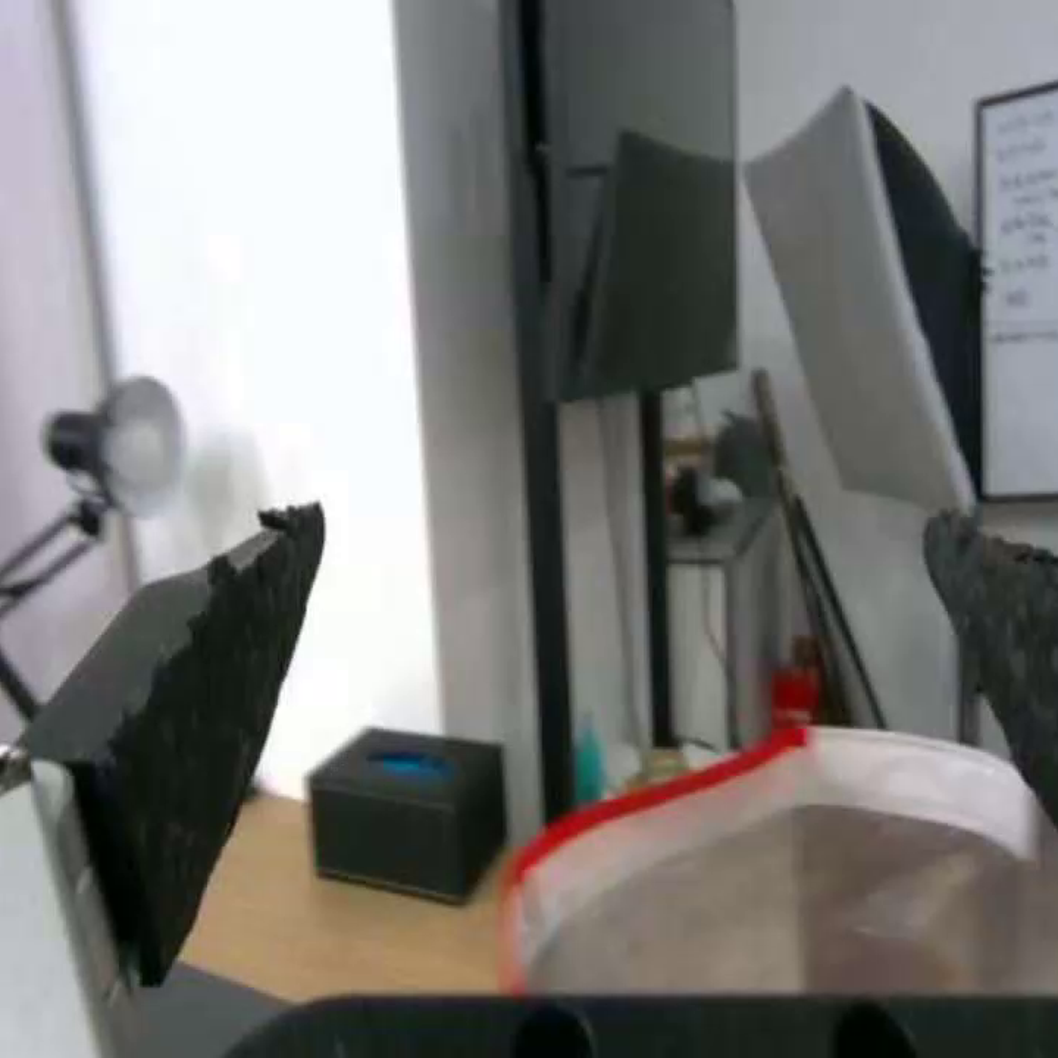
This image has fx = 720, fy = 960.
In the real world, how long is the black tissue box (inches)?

8.8

